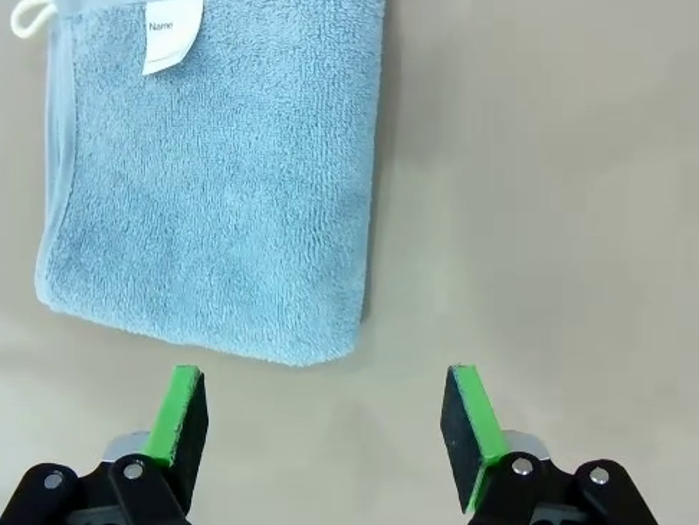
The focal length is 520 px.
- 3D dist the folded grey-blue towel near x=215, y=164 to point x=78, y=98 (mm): 86
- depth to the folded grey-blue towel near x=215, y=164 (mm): 218
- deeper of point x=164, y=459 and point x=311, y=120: point x=311, y=120
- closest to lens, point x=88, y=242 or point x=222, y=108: point x=222, y=108
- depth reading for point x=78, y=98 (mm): 227
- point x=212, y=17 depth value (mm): 196
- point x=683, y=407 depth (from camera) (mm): 219
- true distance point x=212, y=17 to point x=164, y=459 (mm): 173
